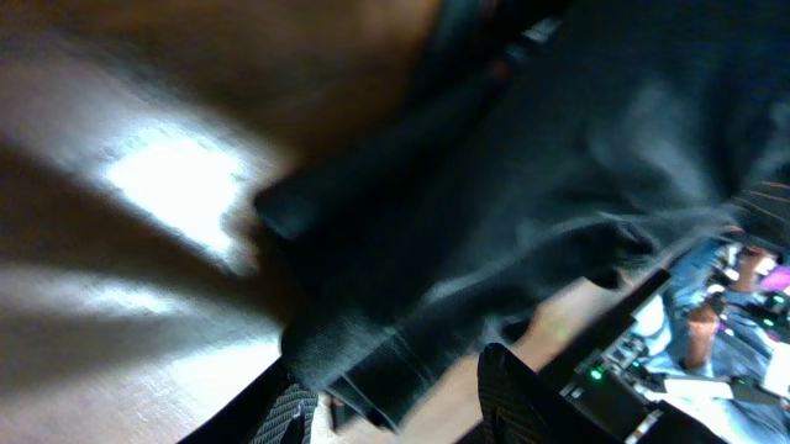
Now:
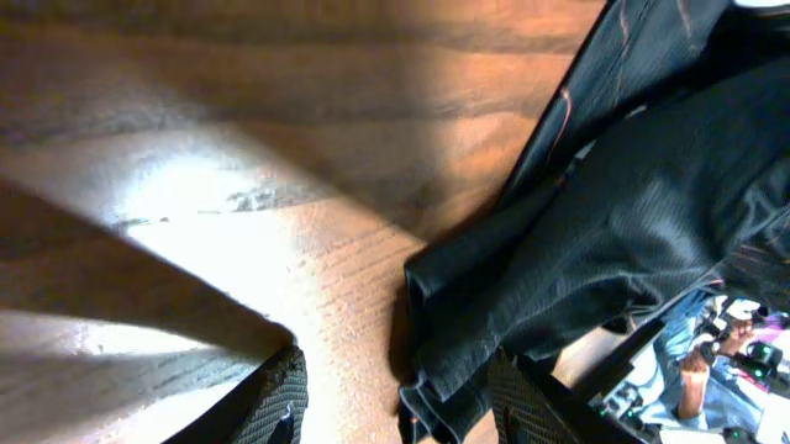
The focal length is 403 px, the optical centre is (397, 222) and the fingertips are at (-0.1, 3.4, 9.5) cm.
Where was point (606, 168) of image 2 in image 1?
[579, 57]
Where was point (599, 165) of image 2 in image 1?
[568, 53]
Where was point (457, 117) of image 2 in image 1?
out of view
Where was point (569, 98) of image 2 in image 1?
out of view
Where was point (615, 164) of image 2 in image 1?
[592, 52]
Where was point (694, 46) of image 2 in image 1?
out of view
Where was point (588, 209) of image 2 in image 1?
[554, 119]
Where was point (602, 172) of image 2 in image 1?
[574, 63]
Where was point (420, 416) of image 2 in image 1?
[345, 398]
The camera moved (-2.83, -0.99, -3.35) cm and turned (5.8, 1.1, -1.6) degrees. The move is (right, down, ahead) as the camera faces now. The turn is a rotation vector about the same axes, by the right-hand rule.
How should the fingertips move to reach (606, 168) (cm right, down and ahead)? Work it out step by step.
In image 1: (579, 57)
Lens distortion: small
Without the rotation = (579, 57) rotated by (-5.8, -1.1, 1.6) degrees = (568, 109)
Disparity in y = 109 - 168 = -59 px
Pixels from centre = 109 - 222 = -113 px
Depth = (focal length * move down - pixels from centre * move ahead) / disparity = (403 * (-0.99) - (-113) * (-3.35)) / (-59) = (-398.97 - 378.55) / (-59) = -777.52 / (-59) = 13.2 cm
Right of the camera = (x - centre x) * depth / focal length = (606 - 397) * 13.2 / 403 = 6.8 cm
Down from the camera = (y - centre y) * depth / focal length = (168 - 222) * 13.2 / 403 = -1.8 cm
Offset = (right, down, depth) - fingertips = (6.8, -1.8, 13.2) - (-0.1, 3.4, 9.5) = (6.9, -5.2, 3.7) cm
Would closing now pinch that exact spot? no
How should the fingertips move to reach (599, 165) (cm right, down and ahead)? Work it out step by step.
In image 1: (568, 53)
Lens distortion: small
Without the rotation = (568, 53) rotated by (-5.8, -1.1, 1.6) degrees = (557, 105)
Disparity in y = 105 - 165 = -60 px
Pixels from centre = 105 - 222 = -117 px
Depth = (focal length * move down - pixels from centre * move ahead) / disparity = (403 * (-0.99) - (-117) * (-3.35)) / (-60) = (-398.97 - 391.95) / (-60) = -790.92 / (-60) = 13.2 cm
Right of the camera = (x - centre x) * depth / focal length = (599 - 397) * 13.2 / 403 = 6.6 cm
Down from the camera = (y - centre y) * depth / focal length = (165 - 222) * 13.2 / 403 = -1.9 cm
Offset = (right, down, depth) - fingertips = (6.6, -1.9, 13.2) - (-0.1, 3.4, 9.5) = (6.7, -5.3, 3.7) cm
Would closing now pinch that exact spot? no
